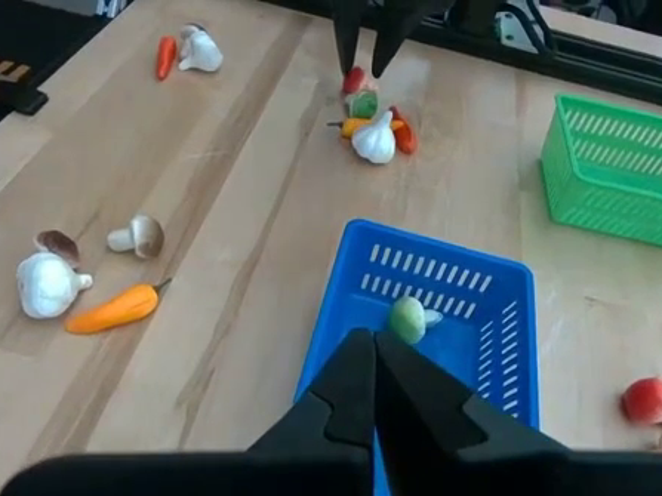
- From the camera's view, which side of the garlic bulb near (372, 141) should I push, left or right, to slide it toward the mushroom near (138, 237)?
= right
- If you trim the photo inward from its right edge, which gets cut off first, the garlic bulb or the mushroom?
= the garlic bulb
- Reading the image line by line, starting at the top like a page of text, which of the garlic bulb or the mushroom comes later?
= the mushroom
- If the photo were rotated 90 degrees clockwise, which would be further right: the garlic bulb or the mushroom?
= the garlic bulb
